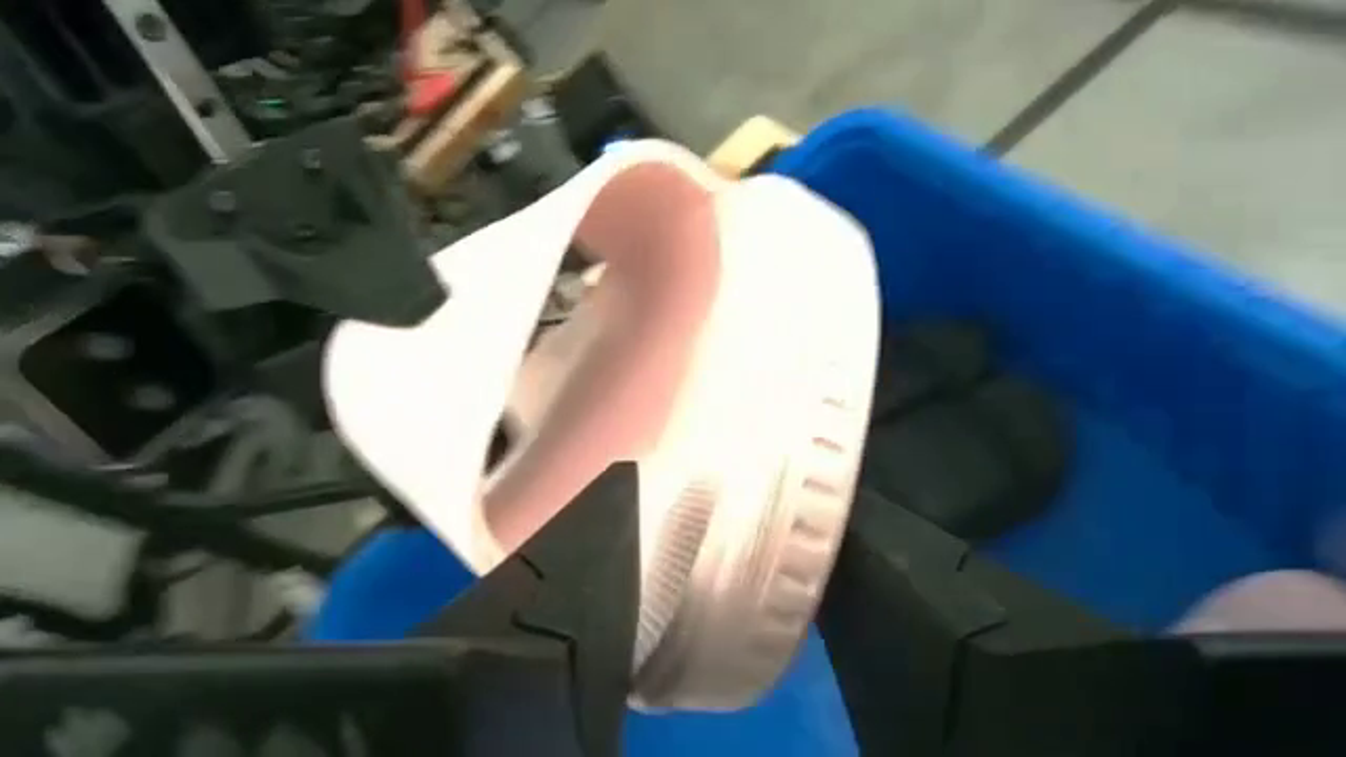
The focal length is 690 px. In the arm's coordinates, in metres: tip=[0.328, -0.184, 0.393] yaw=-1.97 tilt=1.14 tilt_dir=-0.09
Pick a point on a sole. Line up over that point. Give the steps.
Sole: at (768, 455)
Spot straight below the gripper: (735, 488)
Offset right in the picture ≈ 0.013 m
Offset up in the picture ≈ -0.006 m, after correcting for the viewing angle (in raw pixels, the point is above the landing spot)
Picture right, in the arm's axes = (cos(yaw), sin(yaw)) = (cos(-1.97), sin(-1.97)) = (-0.389, -0.921)
Picture up, in the arm's axes = (-sin(yaw), cos(yaw)) = (0.921, -0.389)
Move = offset right * picture right + offset up * picture up = 0.013 * (-0.389, -0.921) + (-0.006) * (0.921, -0.389) = (-0.011, -0.010) m
Target = tip + move = (0.328, -0.184) + (-0.011, -0.010) = (0.317, -0.194) m
Distance to move = sqrt((-0.011)^2 + (-0.010)^2) = 0.015 m
Lined up before moving (within 0.02 m)? 0.015 < 0.02, so yes
